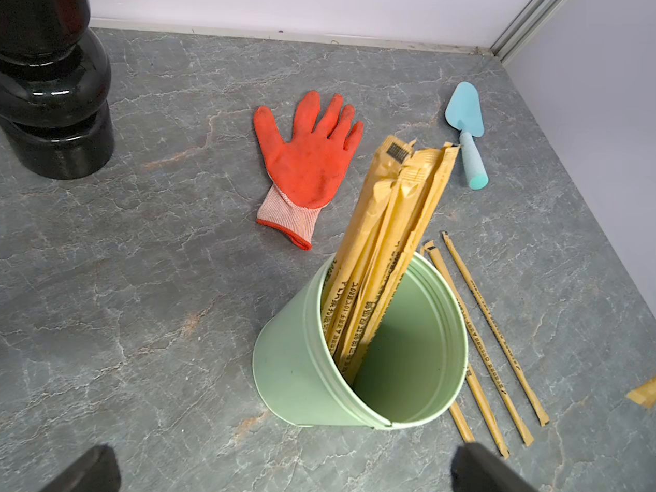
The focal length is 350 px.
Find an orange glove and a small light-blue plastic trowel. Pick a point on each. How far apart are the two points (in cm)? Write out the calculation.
Orange glove: at (307, 164), depth ≈ 42.6 cm
Small light-blue plastic trowel: at (462, 112), depth ≈ 56.3 cm
Offset across the image ≈ 28.6 cm
Depth offset = 56.3 - 42.6 = 13.7 cm
Distance = √(offset across the image² + depth offset²) = √(28.6² + 13.7²) = 31.7 cm
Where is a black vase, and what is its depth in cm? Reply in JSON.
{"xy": [30, 54], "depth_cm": 23.6}
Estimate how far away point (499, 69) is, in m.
0.674
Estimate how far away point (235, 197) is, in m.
0.391
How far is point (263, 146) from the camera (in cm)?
41.9
